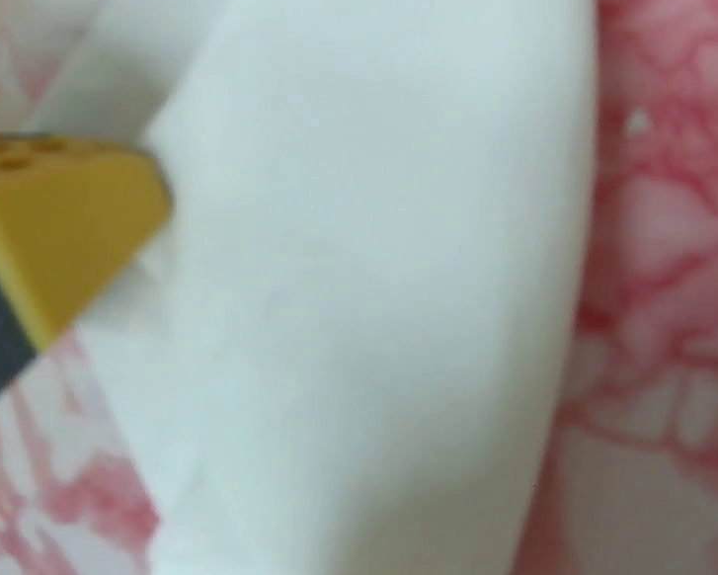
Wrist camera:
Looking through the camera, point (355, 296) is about 4.2 inches away.
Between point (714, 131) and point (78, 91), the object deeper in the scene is point (78, 91).
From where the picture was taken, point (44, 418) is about 7.6 inches away.
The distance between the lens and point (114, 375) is 6.2 inches.
